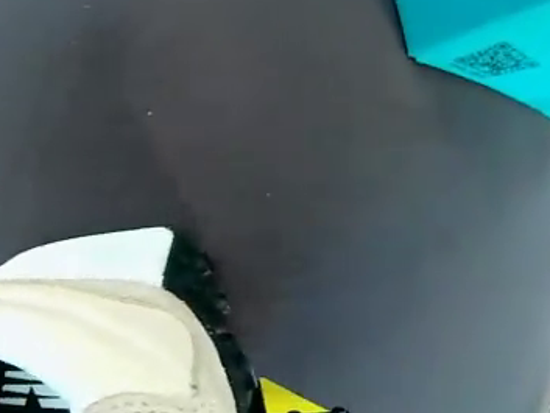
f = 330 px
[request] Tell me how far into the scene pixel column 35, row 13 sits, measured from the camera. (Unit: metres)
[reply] approximately 0.116 metres
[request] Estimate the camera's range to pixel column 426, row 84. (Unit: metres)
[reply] approximately 0.176 metres
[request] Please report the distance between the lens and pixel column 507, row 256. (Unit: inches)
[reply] approximately 8.0 inches
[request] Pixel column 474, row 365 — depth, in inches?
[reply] approximately 7.9 inches
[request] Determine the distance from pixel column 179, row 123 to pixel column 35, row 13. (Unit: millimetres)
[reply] approximately 107 millimetres
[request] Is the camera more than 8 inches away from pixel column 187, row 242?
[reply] nope
